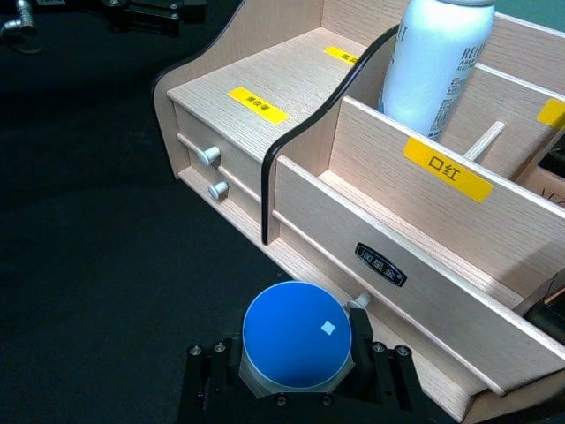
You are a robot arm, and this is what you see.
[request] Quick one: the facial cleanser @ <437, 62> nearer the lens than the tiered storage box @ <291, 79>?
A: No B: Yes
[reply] B: Yes
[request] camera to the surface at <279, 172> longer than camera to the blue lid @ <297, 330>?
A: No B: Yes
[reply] B: Yes
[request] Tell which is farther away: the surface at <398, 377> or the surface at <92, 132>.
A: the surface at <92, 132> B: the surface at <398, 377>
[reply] A: the surface at <92, 132>
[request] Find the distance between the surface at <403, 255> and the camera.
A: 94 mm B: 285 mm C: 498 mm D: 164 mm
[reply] D: 164 mm
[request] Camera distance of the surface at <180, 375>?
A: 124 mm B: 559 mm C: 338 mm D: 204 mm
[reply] D: 204 mm
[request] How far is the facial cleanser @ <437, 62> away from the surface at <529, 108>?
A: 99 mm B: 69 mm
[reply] B: 69 mm
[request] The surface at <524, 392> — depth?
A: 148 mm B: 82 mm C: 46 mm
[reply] A: 148 mm
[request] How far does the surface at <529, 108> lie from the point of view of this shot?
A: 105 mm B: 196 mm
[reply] B: 196 mm
